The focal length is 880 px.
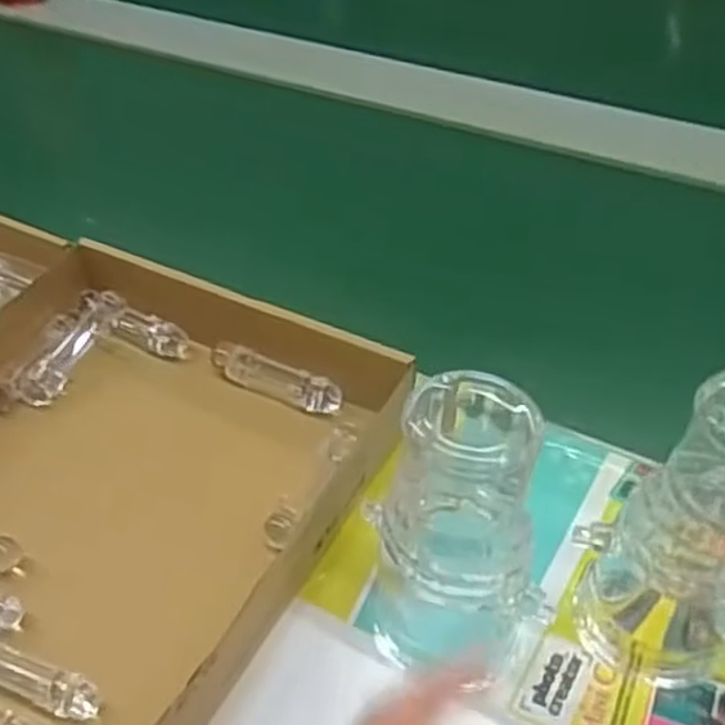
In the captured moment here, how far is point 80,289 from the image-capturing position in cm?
62.3

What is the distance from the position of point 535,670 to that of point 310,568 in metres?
0.130

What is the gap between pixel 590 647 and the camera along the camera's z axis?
462 mm

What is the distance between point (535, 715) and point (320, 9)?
1.217 meters

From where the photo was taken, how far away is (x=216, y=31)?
3.545 feet

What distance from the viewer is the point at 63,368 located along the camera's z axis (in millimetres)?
594

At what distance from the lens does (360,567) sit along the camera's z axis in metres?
0.487

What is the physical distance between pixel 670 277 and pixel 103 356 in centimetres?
43.2

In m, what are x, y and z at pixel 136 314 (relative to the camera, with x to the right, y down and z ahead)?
(-0.161, -0.033, 0.615)

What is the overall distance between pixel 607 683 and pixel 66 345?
1.331ft

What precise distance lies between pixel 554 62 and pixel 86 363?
2.851ft

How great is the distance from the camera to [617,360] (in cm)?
71.9

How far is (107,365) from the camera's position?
1.978 ft

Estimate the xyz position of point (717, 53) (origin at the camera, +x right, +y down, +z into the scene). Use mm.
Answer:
(402, -349, 1097)

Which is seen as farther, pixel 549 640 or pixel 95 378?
pixel 95 378

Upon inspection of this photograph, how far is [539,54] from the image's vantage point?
4.105 feet

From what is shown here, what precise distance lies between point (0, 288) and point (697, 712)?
545 mm

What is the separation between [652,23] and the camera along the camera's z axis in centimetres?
113.5

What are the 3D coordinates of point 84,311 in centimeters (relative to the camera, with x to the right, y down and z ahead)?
(-20.0, -3.5, 61.8)
